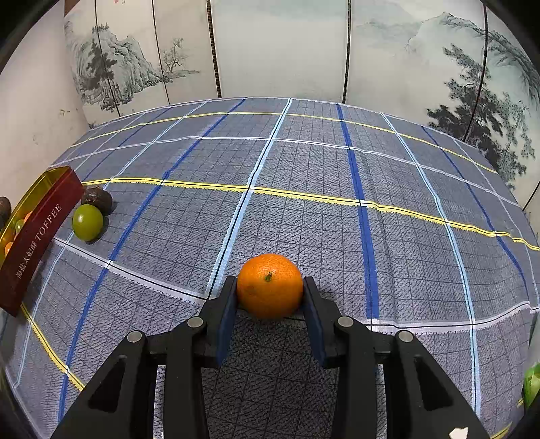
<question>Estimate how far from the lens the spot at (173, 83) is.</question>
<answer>about 815 mm</answer>
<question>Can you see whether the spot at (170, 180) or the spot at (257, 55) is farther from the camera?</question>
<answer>the spot at (257, 55)</answer>
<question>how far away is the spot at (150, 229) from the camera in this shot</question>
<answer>about 165 mm</answer>
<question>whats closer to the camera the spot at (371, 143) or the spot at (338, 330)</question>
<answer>the spot at (338, 330)</answer>
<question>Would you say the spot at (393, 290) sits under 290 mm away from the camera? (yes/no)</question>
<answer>yes</answer>
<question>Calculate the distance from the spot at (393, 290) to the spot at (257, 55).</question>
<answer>about 815 mm</answer>
